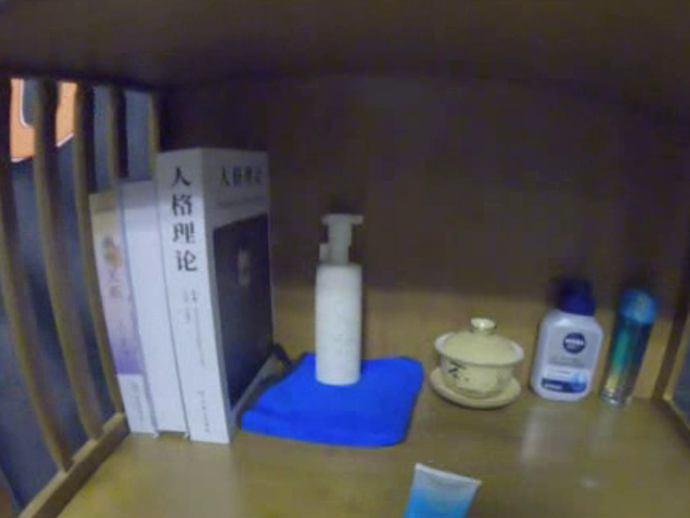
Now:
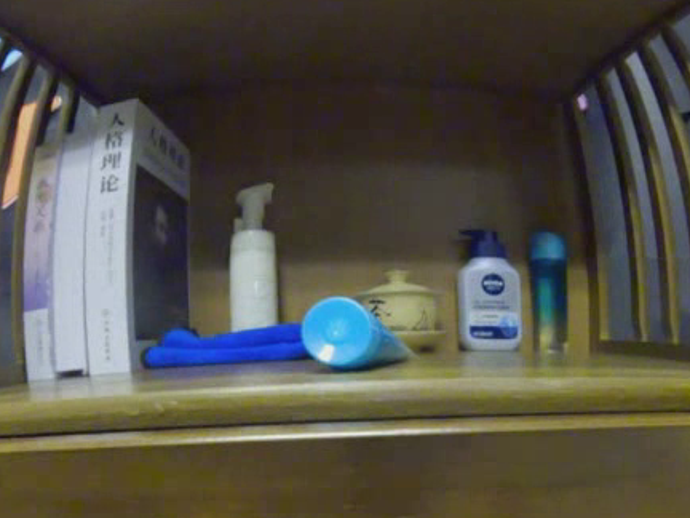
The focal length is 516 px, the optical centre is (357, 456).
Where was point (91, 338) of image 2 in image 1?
[189, 407]
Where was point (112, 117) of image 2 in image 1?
[174, 173]
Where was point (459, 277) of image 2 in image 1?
[542, 329]
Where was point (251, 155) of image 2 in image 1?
[336, 164]
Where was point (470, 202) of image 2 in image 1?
[572, 235]
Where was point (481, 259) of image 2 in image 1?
[567, 315]
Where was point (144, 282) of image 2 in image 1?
[230, 332]
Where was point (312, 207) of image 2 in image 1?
[402, 223]
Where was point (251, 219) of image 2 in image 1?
[337, 251]
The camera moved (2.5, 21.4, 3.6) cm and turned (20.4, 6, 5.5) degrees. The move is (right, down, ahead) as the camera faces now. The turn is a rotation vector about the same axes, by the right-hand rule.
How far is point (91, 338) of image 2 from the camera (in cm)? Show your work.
In image 1: (189, 407)
Lens distortion: too large to triangulate
Estimated depth ≈ 34.3 cm
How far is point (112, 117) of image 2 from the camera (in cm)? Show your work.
In image 1: (174, 173)
Lens distortion: too large to triangulate
Estimated depth ≈ 28.5 cm
